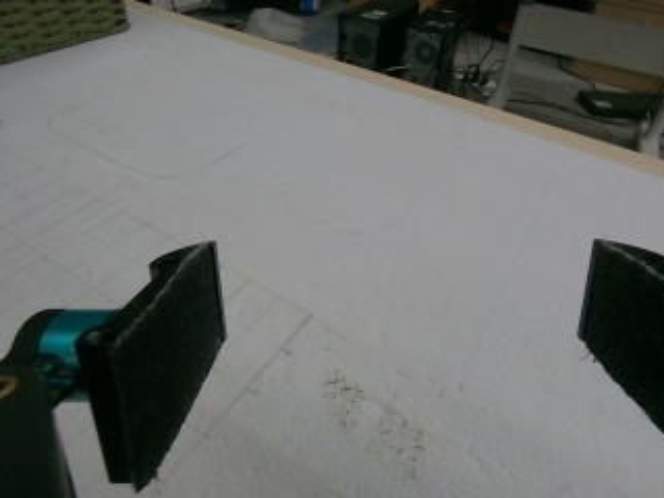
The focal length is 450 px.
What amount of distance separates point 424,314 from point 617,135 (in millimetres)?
1954

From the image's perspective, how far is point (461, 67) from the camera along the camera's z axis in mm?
2061

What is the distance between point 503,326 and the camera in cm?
22.0

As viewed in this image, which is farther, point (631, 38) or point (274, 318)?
point (631, 38)

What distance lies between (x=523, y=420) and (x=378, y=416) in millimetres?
61

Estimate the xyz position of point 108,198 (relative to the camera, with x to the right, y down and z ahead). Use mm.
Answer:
(-135, -31, 281)

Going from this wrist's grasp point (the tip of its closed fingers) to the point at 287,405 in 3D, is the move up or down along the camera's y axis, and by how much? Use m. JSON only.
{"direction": "down", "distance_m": 0.058}

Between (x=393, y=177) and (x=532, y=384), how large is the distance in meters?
0.166

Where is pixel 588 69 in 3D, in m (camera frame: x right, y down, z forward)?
(1.279, -0.896, 2.173)

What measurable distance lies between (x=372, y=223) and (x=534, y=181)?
0.436 feet

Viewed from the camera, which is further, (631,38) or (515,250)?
(631,38)

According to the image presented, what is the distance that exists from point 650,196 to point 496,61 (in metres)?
2.204

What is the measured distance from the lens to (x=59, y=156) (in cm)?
31.3

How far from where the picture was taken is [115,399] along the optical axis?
63 millimetres

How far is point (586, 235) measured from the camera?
275 millimetres

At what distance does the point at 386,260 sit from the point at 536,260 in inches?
3.47

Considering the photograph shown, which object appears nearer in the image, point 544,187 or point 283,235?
point 283,235

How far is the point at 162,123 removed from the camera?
0.353 m

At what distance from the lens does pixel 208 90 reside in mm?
401

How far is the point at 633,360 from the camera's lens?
0.267 feet

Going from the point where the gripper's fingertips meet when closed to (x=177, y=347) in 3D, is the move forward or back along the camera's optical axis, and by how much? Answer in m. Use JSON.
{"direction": "back", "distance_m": 0.032}

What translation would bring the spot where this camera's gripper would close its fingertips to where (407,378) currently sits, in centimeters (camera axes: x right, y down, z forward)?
(1.9, 5.1, 8.5)

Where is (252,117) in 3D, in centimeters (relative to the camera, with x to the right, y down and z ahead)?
(-6.4, -10.7, 36.8)

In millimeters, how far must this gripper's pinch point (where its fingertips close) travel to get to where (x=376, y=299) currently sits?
120

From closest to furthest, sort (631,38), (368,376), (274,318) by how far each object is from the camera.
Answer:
(368,376) < (274,318) < (631,38)

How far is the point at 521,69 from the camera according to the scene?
7.391ft

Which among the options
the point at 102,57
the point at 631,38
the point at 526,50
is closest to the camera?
the point at 102,57
